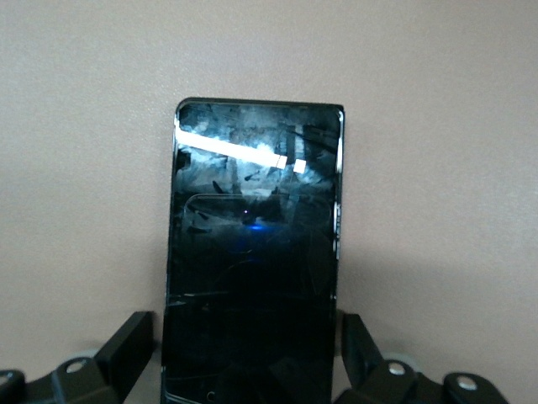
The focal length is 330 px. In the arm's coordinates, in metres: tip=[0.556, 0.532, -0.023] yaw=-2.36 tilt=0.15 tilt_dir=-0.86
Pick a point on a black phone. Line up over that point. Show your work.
Black phone: at (252, 252)
Where the gripper would land: (249, 321)
Offset right in the image: about 0.003 m
Offset up in the image: about 0.039 m
Image right, in the arm's axes = (cos(yaw), sin(yaw)) = (cos(-2.36), sin(-2.36)) = (-0.710, -0.704)
Image up, in the arm's axes = (-sin(yaw), cos(yaw)) = (0.704, -0.710)
Move = offset right * image right + offset up * image up = 0.003 * (-0.710, -0.704) + 0.039 * (0.704, -0.710) = (0.025, -0.030) m
Target = tip + move = (0.556, 0.532) + (0.025, -0.030) = (0.581, 0.502) m
Distance to move = sqrt(0.025^2 + (-0.030)^2) = 0.039 m
Already lined up (within 0.02 m)? 0.039 >= 0.02, so no
